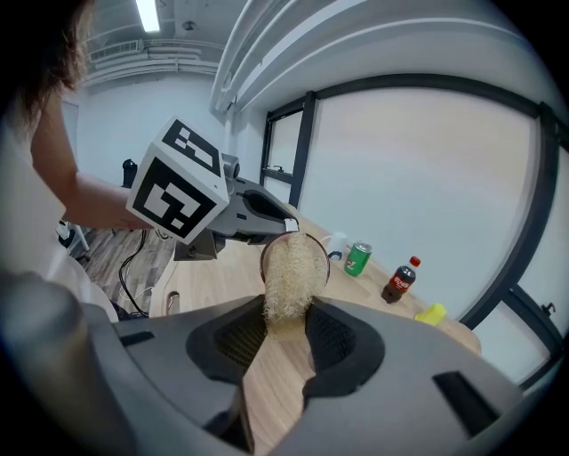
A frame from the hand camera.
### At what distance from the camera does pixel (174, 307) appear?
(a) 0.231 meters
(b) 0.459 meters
(a)

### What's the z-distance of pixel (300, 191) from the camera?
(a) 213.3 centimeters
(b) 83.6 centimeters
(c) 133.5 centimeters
(c)

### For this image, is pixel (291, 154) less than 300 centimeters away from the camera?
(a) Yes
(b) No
(a)

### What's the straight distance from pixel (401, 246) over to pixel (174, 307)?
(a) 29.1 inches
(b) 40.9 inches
(b)

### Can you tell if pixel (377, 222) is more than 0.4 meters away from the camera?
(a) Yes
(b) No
(a)

